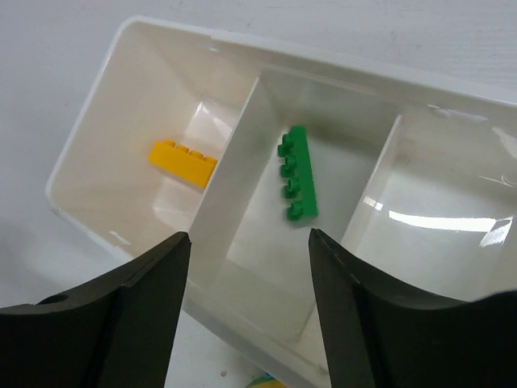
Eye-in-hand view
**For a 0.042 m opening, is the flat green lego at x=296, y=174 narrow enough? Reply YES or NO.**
YES

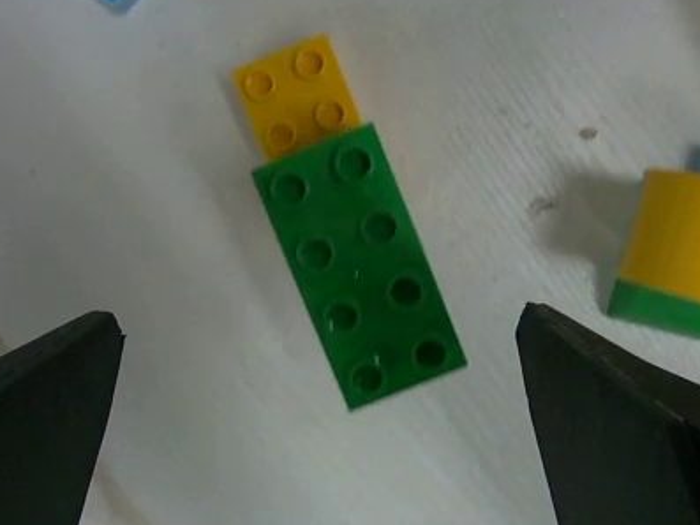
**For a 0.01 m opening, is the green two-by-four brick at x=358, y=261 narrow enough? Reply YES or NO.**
NO

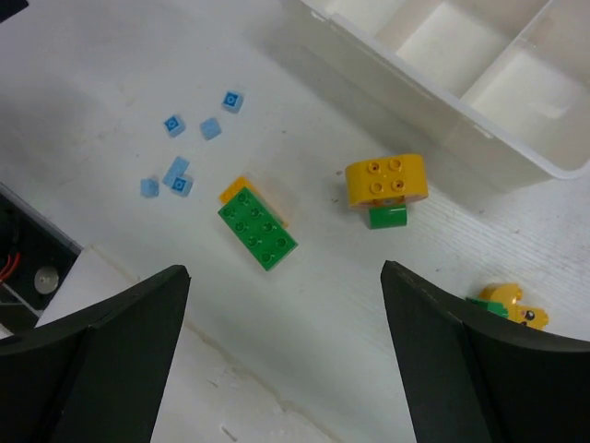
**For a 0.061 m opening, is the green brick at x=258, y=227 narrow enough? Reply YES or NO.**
YES

